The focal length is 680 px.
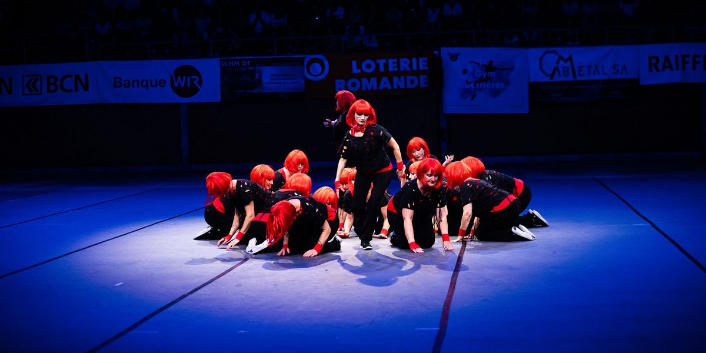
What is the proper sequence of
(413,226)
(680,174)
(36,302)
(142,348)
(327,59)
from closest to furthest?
(142,348), (36,302), (413,226), (680,174), (327,59)

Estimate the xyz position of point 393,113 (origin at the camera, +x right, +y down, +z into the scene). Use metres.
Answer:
(1.14, -1.74, 18.88)

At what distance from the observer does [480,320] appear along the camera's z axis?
15.9ft

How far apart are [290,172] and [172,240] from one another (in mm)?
1706

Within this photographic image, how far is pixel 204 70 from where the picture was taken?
61.7 feet

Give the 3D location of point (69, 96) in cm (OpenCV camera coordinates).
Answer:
(-799, -224, 1909)

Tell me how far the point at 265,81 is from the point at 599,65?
29.6 ft

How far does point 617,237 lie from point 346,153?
130 inches

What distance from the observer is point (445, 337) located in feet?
14.7

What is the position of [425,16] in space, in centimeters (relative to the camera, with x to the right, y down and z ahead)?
(208, -461, 1958)

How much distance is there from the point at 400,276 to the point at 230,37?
14463 mm

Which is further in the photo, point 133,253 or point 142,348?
point 133,253

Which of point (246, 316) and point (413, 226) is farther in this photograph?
point (413, 226)

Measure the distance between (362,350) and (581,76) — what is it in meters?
15.6

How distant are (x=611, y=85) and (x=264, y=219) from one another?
44.8 ft

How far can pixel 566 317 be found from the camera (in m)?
4.84

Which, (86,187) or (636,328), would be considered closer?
(636,328)

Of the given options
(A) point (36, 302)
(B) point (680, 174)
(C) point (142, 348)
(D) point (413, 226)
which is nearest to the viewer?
(C) point (142, 348)

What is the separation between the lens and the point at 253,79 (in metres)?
18.8

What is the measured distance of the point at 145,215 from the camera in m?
10.9

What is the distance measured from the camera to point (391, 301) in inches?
213

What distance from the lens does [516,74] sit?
18125 mm

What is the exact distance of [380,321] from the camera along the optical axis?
4.88 meters
